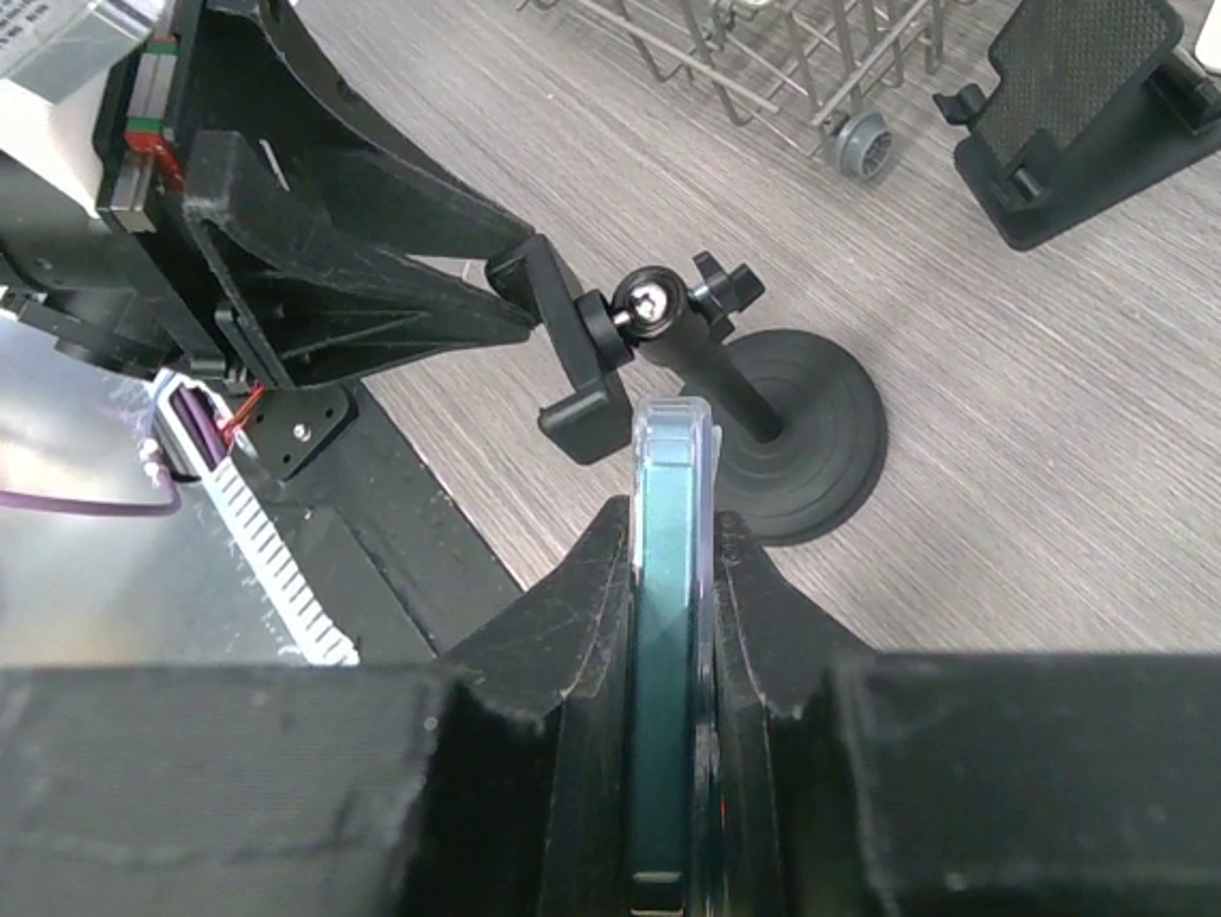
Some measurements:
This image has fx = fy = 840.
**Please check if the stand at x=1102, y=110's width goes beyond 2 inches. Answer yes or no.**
yes

